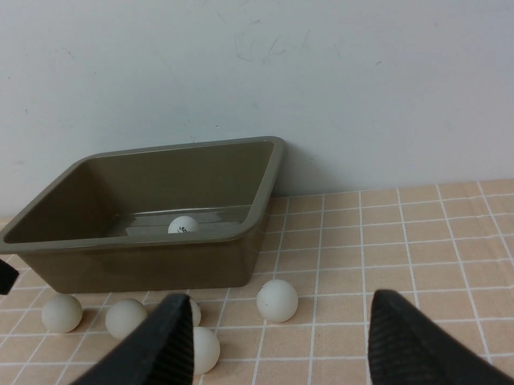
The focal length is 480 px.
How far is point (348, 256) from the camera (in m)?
0.534
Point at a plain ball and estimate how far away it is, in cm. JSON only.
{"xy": [61, 310], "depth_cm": 50.3}
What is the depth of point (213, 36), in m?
0.581
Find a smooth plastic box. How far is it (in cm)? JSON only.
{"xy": [152, 194], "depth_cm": 69.1}
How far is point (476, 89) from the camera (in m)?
0.559
